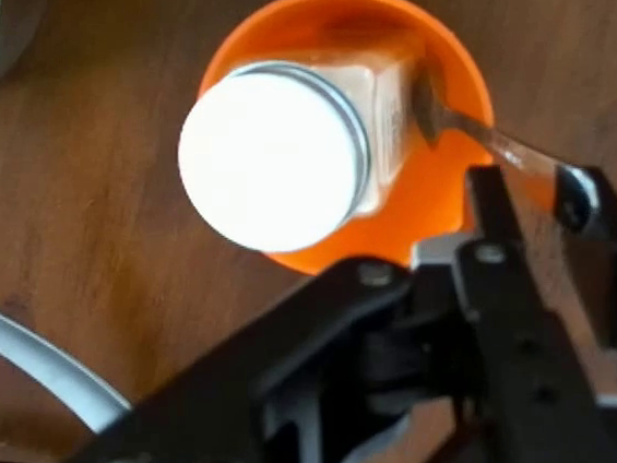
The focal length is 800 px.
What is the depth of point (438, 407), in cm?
32.5
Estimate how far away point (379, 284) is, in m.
0.118
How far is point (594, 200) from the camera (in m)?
0.153
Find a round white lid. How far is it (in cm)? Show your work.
Location: (268, 147)
Edge pixels: (269, 72), (269, 251)
Size in the image = 251 - 72 = 179 px
Physical size ≈ 4.3 cm
Distance = focal length × physical size / size in the image = 800 × 4.3 / 179 = 19.2 cm
